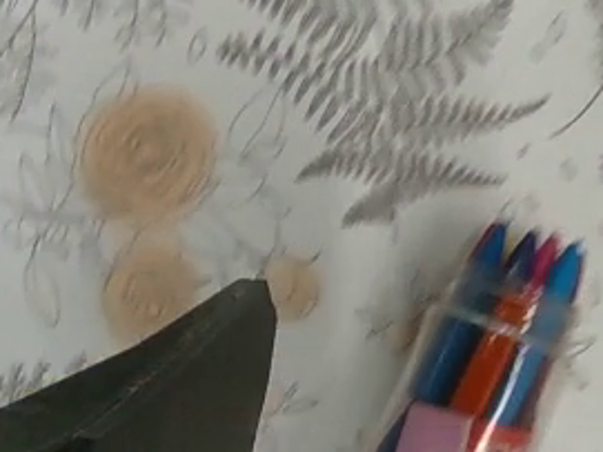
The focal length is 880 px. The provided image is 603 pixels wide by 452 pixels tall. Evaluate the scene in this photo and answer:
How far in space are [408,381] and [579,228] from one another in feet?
0.235

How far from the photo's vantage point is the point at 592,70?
247 mm

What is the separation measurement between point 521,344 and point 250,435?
3.55 inches

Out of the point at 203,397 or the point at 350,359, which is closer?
the point at 203,397

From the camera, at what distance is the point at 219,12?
0.262 m

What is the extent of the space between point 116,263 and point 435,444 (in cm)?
10.9

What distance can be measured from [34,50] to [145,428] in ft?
0.645

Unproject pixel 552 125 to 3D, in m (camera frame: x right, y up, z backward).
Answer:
(0.074, 0.029, -0.248)

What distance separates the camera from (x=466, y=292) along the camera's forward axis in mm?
217

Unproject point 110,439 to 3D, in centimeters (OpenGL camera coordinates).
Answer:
(-1.7, -2.0, -8.7)

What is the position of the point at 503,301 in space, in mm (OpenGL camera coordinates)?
(49, -19, -210)

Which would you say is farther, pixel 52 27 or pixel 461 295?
pixel 52 27

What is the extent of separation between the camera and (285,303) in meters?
0.257

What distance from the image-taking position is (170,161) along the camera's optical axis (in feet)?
0.859

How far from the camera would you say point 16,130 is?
268 millimetres

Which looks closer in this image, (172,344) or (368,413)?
(172,344)

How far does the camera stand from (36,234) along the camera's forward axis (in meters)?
0.266

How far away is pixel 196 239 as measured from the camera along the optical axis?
260 mm

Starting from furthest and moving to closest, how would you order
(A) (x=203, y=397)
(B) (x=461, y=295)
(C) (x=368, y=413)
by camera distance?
(C) (x=368, y=413) → (B) (x=461, y=295) → (A) (x=203, y=397)

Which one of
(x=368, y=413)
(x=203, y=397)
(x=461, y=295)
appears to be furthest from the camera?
(x=368, y=413)

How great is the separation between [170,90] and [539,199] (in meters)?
0.112

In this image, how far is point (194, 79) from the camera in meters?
0.262

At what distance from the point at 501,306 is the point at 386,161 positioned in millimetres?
64
